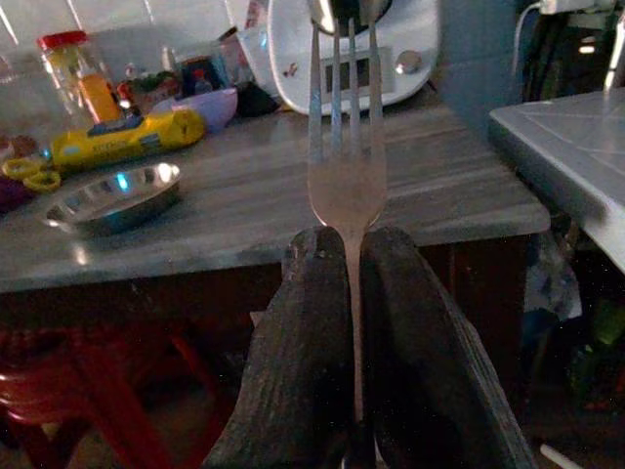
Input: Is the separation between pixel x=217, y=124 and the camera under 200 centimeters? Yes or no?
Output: Yes
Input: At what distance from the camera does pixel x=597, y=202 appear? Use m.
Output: 0.299 meters
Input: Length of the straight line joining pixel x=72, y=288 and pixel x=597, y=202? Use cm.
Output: 46.3 centimeters
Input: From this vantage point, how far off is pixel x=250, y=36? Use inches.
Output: 32.8 inches
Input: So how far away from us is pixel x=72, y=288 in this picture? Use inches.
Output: 15.2 inches
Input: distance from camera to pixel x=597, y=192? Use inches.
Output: 11.9 inches
